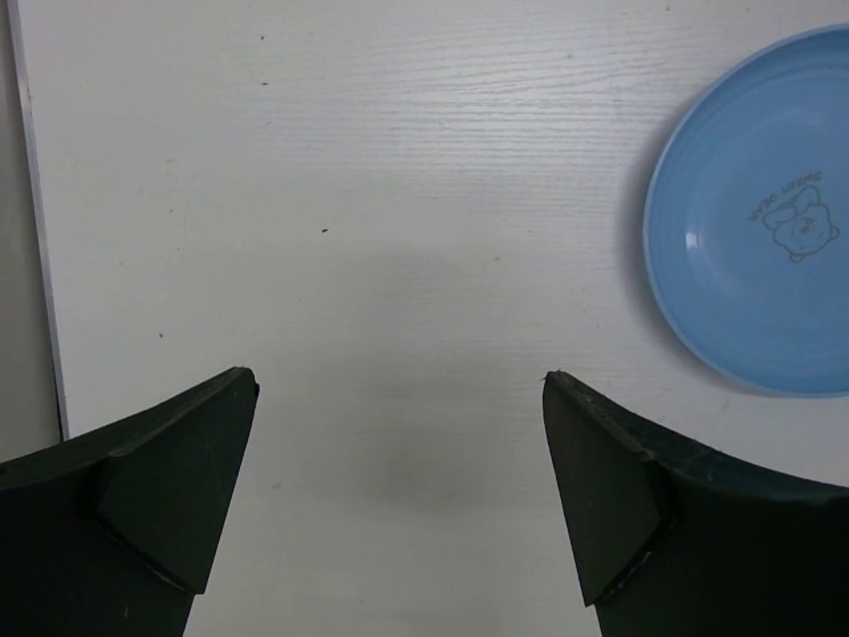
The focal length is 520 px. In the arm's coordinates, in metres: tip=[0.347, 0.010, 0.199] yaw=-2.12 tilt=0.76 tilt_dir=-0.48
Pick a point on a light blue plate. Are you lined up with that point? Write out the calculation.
Light blue plate: at (747, 226)
Where the gripper would land if it went straight down: (428, 312)
Error right in the picture ≈ 0.188 m
Error up in the picture ≈ 0.052 m
Picture right, in the arm's axes = (cos(yaw), sin(yaw)) = (cos(-2.12), sin(-2.12)) = (-0.522, -0.853)
Picture up, in the arm's axes = (-sin(yaw), cos(yaw)) = (0.853, -0.522)
Move = error right × picture right + error up × picture up = 0.188 × (-0.522, -0.853) + 0.052 × (0.853, -0.522) = (-0.054, -0.188) m
Target = tip + move = (0.347, 0.010) + (-0.054, -0.188) = (0.293, -0.178) m
Length of the move = √((-0.054)² + (-0.188)²) = 0.196 m
Lined up (within 0.02 m)? 0.196 ≥ 0.02, so no
